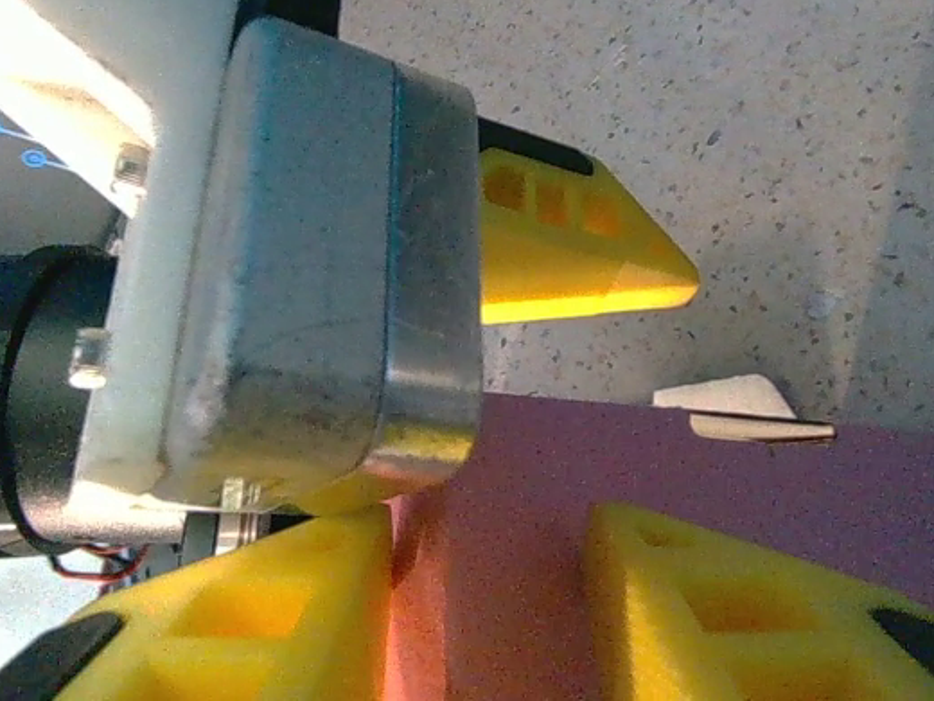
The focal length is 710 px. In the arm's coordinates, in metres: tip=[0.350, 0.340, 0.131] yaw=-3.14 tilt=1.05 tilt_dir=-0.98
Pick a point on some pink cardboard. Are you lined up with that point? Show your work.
Pink cardboard: at (622, 459)
Where the gripper would land if lowered vertically: (490, 538)
Offset right in the picture ≈ 0.011 m
Offset up in the picture ≈ 0.010 m
Picture right, in the arm's axes = (cos(yaw), sin(yaw)) = (cos(-3.14), sin(-3.14)) = (-1.000, -0.002)
Picture up, in the arm's axes = (-sin(yaw), cos(yaw)) = (0.002, -1.000)
Move = offset right * picture right + offset up * picture up = 0.011 * (-1.000, -0.002) + 0.010 * (0.002, -1.000) = (-0.011, -0.010) m
Target = tip + move = (0.350, 0.340) + (-0.011, -0.010) = (0.339, 0.330) m
Distance to move = sqrt((-0.011)^2 + (-0.010)^2) = 0.015 m
Lined up (within 0.02 m)? 0.015 < 0.02, so yes
